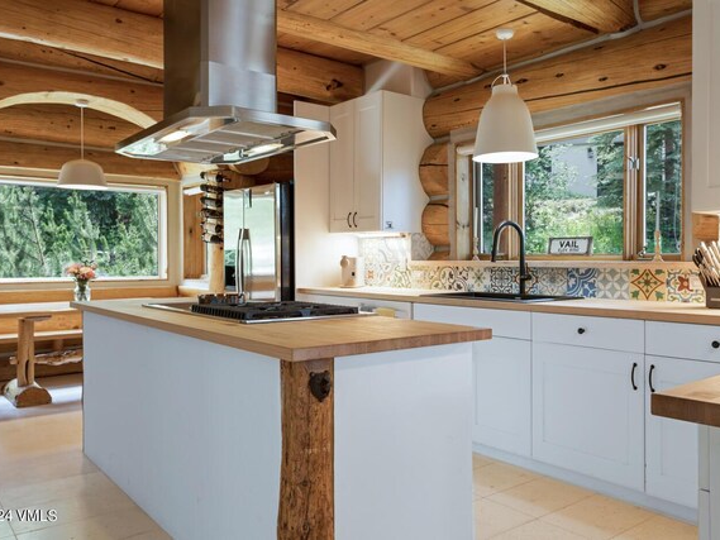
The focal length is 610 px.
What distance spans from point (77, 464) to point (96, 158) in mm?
3759

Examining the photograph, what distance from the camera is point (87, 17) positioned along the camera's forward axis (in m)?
3.89

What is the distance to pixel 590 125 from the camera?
143 inches

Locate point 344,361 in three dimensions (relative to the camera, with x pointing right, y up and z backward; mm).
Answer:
(-46, -278, -1871)

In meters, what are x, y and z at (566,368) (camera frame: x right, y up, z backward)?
(1.03, -0.49, -3.03)

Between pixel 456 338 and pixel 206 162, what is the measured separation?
2.04 meters

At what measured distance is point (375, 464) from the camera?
194cm

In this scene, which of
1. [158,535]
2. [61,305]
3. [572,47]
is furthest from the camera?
[61,305]

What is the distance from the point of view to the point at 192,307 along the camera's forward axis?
291 centimetres

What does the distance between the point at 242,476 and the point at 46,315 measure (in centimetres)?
343

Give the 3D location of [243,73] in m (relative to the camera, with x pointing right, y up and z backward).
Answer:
(-0.55, 0.92, -2.89)

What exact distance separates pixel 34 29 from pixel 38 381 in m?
3.38

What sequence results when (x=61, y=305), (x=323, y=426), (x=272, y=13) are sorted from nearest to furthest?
(x=323, y=426), (x=272, y=13), (x=61, y=305)

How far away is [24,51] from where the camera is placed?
4.62m

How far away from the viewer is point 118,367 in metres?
3.17

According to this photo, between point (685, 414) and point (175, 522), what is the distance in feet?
6.90

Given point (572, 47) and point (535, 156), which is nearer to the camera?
point (535, 156)

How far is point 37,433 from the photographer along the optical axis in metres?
4.09

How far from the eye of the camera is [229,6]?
2863 mm

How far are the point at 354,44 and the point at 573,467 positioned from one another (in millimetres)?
2831

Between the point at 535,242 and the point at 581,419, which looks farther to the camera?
the point at 535,242

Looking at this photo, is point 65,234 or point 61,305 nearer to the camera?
point 61,305

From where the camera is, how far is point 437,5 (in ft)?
11.6
